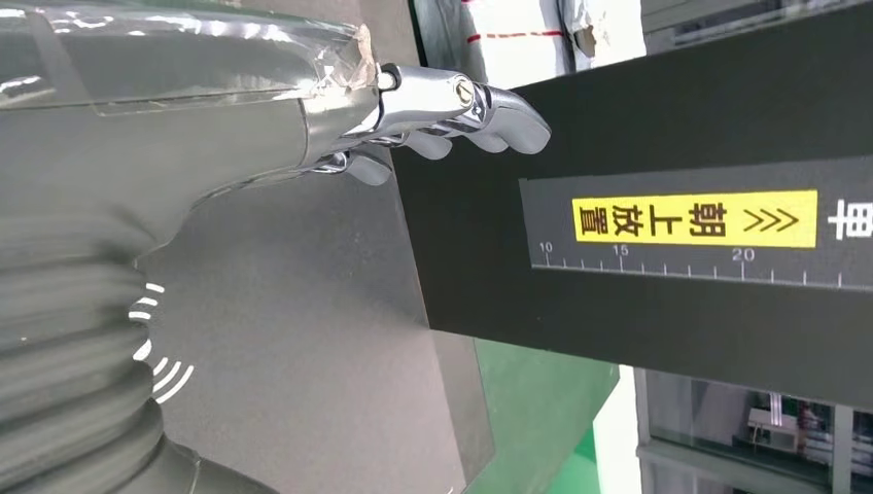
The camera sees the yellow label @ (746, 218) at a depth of 6.8 in.
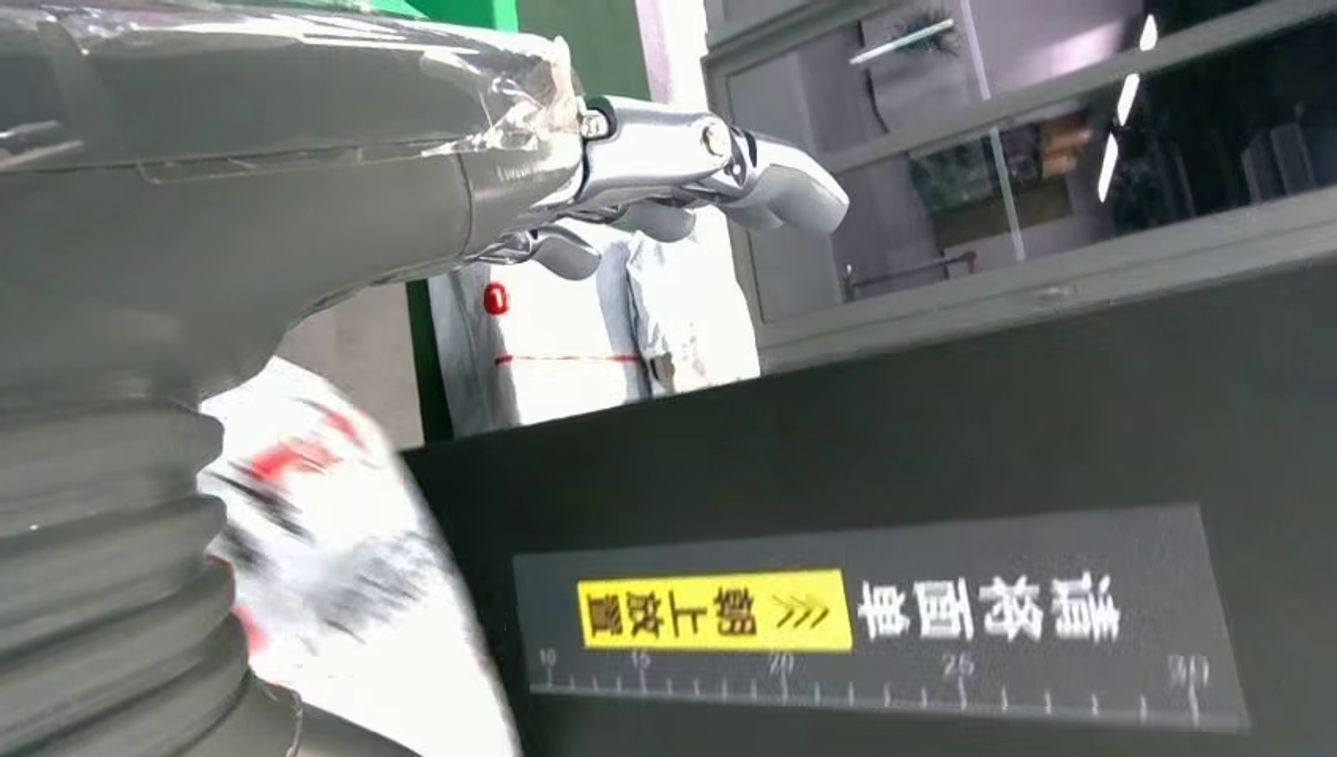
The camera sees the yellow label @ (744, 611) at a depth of 8.0 in.
